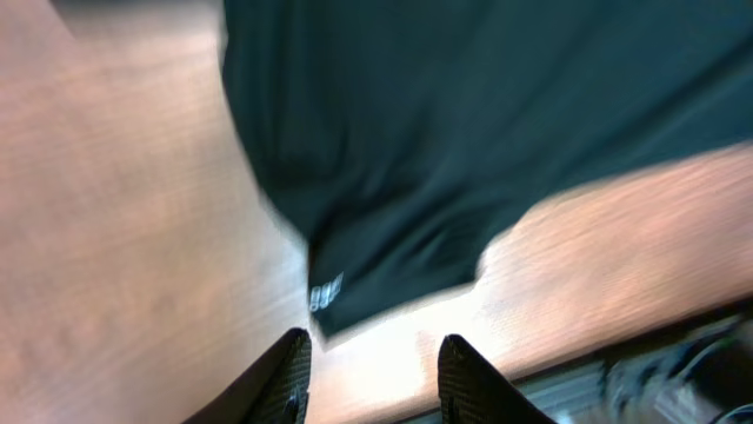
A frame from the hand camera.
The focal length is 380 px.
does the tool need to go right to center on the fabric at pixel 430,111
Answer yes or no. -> Yes
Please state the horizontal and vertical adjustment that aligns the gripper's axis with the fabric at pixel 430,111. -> Right: 0.034 meters, up: 0.023 meters
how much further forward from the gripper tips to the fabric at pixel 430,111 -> Approximately 0.176 meters
